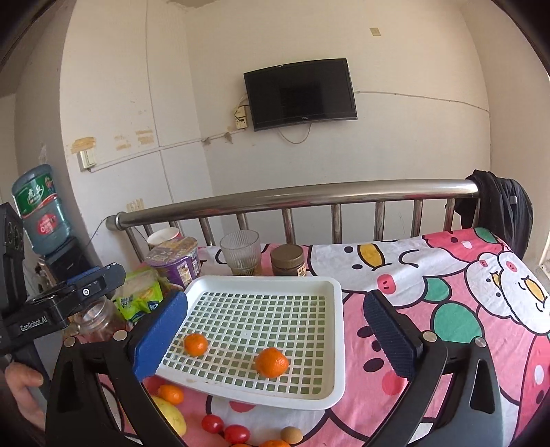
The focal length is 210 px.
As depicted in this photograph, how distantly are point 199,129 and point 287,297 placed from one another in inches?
64.69

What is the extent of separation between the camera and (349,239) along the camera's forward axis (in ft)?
5.581

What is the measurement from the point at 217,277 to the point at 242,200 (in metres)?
0.251

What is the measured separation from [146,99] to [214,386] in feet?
4.684

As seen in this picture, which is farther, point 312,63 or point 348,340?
point 312,63

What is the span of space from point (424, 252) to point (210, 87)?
5.793 ft

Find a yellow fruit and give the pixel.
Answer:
[171, 417]

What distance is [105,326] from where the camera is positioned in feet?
0.924

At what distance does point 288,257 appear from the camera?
0.424m

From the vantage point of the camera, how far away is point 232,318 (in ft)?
1.195

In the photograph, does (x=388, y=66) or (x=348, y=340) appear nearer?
(x=348, y=340)

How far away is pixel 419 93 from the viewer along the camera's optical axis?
1065 millimetres

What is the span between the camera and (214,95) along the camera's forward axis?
4.597 feet

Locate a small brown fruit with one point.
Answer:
[292, 435]

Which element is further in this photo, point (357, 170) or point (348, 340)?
point (357, 170)

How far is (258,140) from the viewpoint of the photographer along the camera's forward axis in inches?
59.86

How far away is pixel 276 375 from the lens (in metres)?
0.231

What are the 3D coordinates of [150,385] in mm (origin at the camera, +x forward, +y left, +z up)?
(236, 205, -259)

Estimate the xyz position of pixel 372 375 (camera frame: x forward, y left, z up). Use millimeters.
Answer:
(224, -142, -207)

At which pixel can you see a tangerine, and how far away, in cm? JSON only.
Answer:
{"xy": [170, 393], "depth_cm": 20.4}
